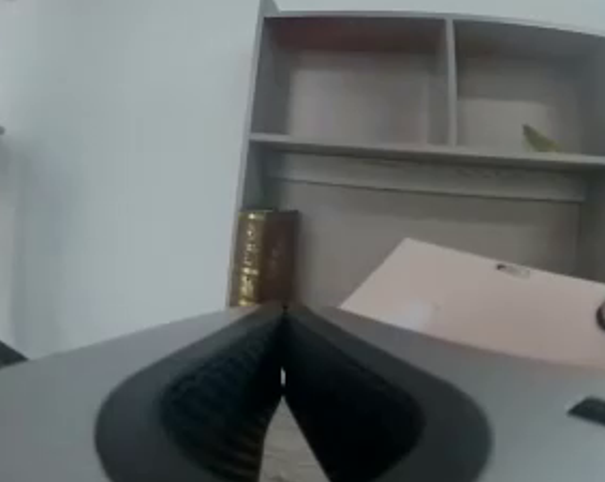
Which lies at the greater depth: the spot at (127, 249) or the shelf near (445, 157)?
The spot at (127, 249)
